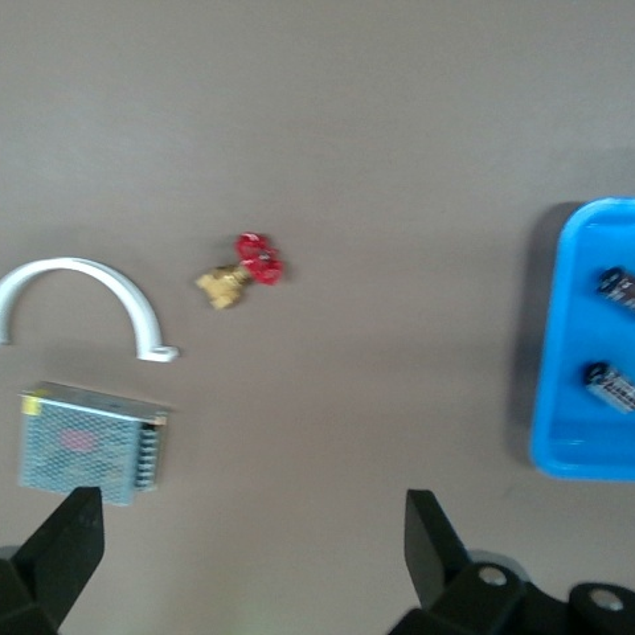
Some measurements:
the capacitor at [621, 285] side-to-side offset from the jaws (millimeters): 304 to the right
pre-approach fingertip alignment for the white bracket at [0, 300] (millimeters): 260 to the left and 55 up
the red valve at [259, 258] distance along gripper axis (millimeters): 290
the capacitor at [621, 285] depth estimate (millimeters): 447
axial distance tip to the white bracket at [0, 300] (millimeters): 324
